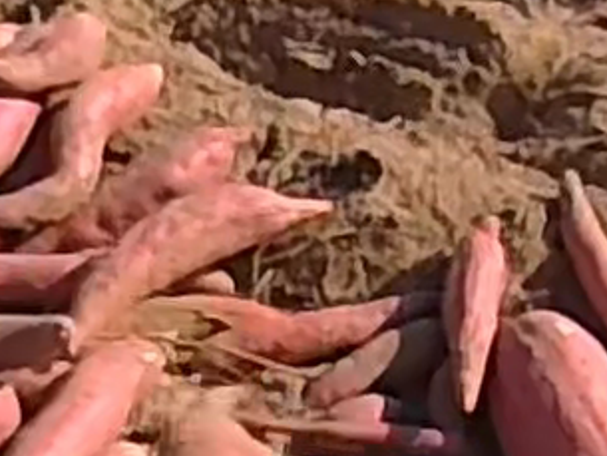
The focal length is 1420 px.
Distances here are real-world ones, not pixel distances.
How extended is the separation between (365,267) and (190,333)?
163mm

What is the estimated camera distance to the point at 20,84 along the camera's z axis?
1.298m

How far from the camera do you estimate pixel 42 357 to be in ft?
3.603

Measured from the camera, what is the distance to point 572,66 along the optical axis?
1.470m

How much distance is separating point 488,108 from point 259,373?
45.3 cm

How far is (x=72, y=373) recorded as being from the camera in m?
1.115

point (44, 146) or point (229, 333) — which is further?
point (44, 146)

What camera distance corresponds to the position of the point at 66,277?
1236 mm

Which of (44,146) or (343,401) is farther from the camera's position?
(44,146)

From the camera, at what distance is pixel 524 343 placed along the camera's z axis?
107.2 cm

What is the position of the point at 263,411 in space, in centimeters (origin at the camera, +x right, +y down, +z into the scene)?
(-3.2, 14.6, 113.6)

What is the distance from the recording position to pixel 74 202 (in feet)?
4.225

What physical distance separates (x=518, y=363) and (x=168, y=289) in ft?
1.017

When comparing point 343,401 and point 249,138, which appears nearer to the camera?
point 343,401

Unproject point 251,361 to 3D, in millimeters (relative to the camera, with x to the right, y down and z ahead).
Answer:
(-42, 109, 1167)

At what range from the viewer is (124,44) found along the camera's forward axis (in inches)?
57.95

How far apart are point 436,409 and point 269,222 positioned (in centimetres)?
23.7

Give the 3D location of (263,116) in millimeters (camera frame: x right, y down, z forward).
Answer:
(-37, -106, 1366)

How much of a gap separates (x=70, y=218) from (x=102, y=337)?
6.10 inches

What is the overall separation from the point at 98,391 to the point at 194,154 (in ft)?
0.994

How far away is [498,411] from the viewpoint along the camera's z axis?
3.539ft
